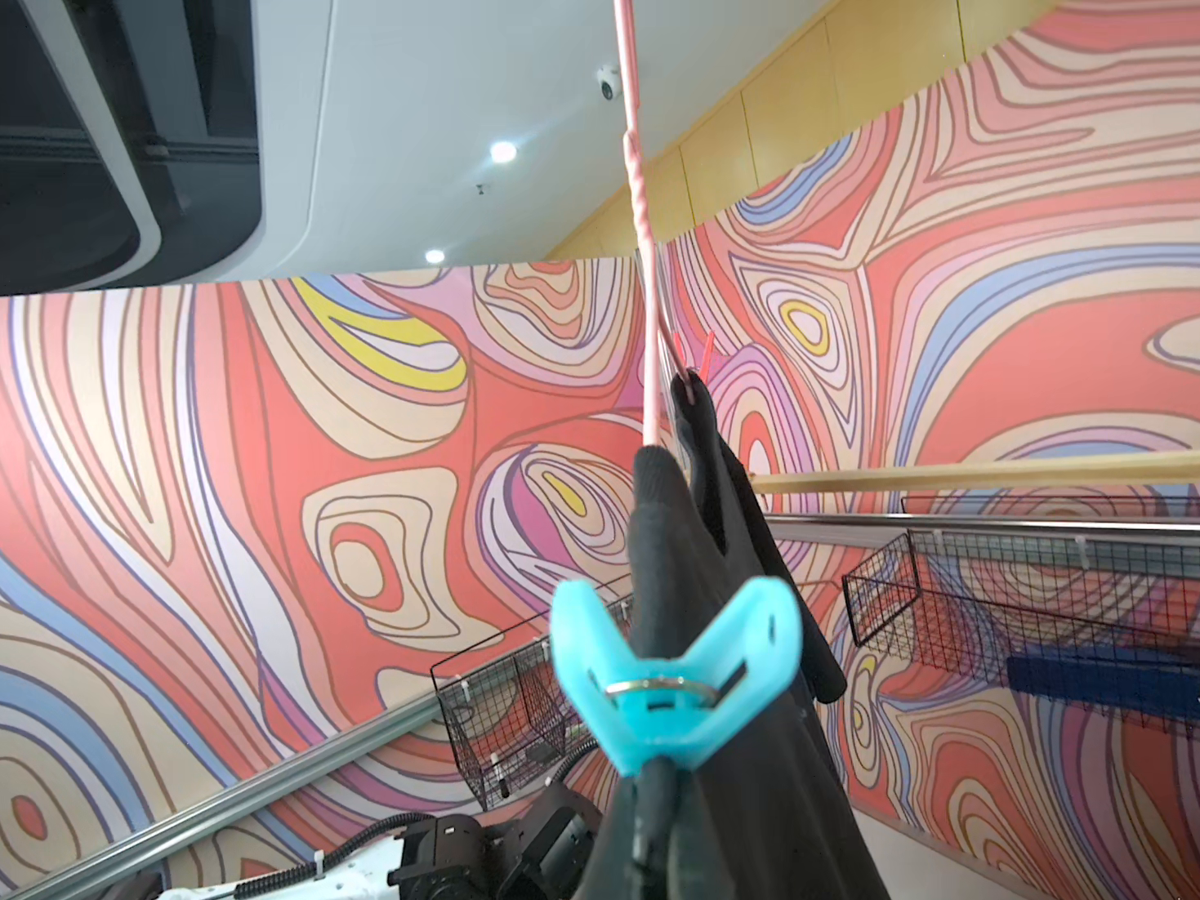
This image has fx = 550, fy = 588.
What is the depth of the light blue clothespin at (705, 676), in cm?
8.4
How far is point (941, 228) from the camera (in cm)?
64.1
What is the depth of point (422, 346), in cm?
78.4
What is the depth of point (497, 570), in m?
0.847
